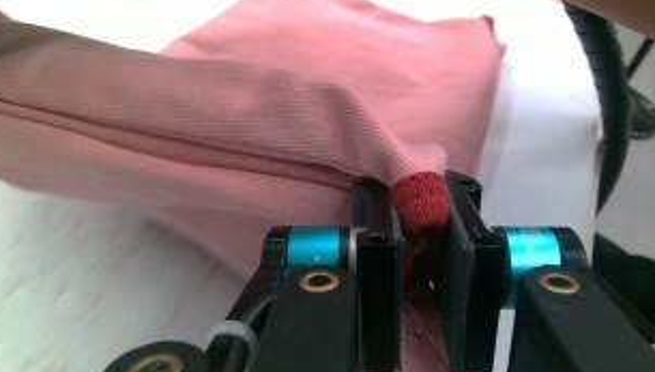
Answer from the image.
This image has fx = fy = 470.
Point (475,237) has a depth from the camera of 3.0 in.
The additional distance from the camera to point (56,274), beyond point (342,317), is 4.5 in.
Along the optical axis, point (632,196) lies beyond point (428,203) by 48.7 in.
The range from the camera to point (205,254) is 7.5 in.
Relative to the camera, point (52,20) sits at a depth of 11.6 in.
